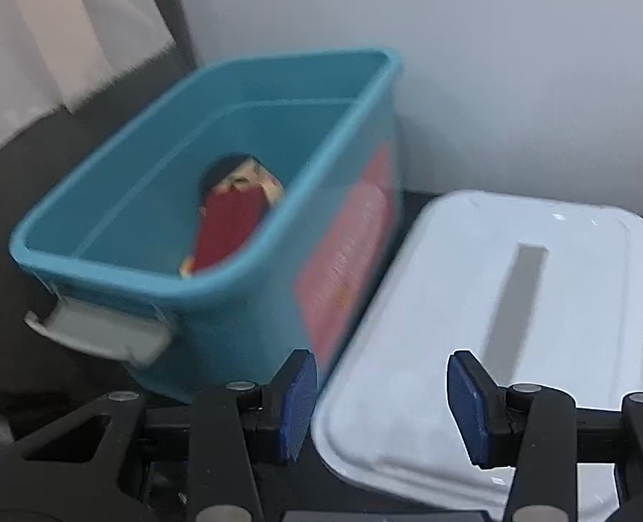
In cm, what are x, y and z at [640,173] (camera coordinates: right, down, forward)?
(28.0, -7.6, 41.1)

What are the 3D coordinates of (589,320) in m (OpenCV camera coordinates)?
(0.176, 0.041, 0.324)

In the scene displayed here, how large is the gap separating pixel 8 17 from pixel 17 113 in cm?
7.4

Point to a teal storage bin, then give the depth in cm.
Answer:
(276,281), 26.9 cm

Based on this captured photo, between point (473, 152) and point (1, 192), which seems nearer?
point (1, 192)

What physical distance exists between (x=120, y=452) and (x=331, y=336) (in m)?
0.275

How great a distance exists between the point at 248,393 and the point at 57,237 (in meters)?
0.295

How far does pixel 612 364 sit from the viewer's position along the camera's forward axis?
11.62 inches

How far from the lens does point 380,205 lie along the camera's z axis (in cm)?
40.2

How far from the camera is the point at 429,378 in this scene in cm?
32.7

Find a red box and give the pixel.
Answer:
(229, 220)

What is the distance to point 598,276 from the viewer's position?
0.350m

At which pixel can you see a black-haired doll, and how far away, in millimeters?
(246, 175), 437 millimeters

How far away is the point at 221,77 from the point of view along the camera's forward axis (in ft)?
1.544

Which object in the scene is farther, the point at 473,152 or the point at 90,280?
the point at 473,152

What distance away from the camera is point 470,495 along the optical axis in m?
0.269

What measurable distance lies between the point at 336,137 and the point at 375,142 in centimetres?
7.3

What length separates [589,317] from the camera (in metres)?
0.327

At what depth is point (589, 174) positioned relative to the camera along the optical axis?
44.0 cm

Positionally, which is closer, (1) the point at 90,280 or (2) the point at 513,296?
(1) the point at 90,280
